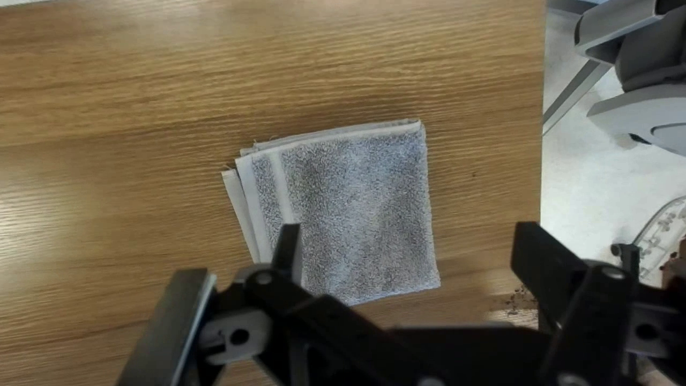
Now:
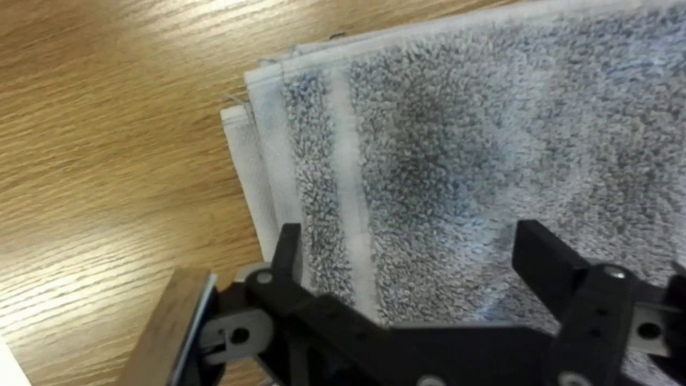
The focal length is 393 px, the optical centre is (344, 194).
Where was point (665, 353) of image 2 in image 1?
on the gripper
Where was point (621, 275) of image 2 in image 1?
on the gripper
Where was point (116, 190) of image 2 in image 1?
out of view
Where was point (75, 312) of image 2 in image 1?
out of view
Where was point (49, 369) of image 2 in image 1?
out of view
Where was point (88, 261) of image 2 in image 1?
out of view
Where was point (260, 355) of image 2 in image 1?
on the gripper
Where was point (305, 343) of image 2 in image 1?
on the gripper
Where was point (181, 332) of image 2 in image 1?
on the gripper
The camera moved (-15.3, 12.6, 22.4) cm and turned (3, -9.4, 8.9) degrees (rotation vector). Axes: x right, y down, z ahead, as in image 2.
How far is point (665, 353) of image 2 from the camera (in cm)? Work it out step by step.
Same point in image 1: it moves with the camera, so can't triangulate
Depth ≈ 11.3 cm
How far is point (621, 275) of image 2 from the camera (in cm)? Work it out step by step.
Same point in image 1: it moves with the camera, so can't triangulate
Depth ≈ 11.4 cm
